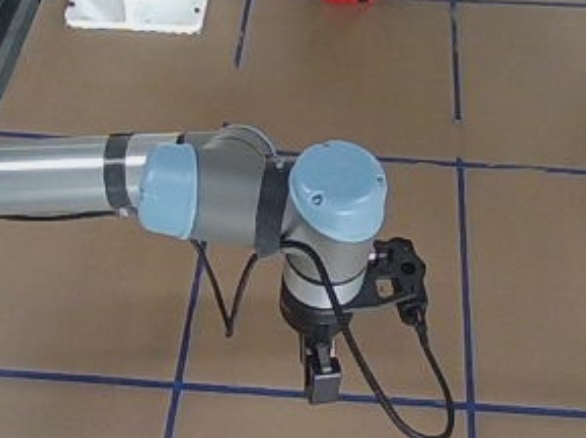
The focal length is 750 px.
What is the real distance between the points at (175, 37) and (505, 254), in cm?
72.0
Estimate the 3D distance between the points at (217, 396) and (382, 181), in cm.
55.8
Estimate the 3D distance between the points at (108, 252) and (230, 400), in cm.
30.5
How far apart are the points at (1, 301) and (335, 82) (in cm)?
65.6
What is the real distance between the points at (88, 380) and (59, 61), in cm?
61.4
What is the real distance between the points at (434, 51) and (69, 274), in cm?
74.8
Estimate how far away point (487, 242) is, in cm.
115.2
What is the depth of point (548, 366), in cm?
104.1
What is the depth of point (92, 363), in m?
1.04
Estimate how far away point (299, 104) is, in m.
1.31
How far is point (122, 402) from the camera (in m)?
1.01
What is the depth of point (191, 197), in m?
0.58
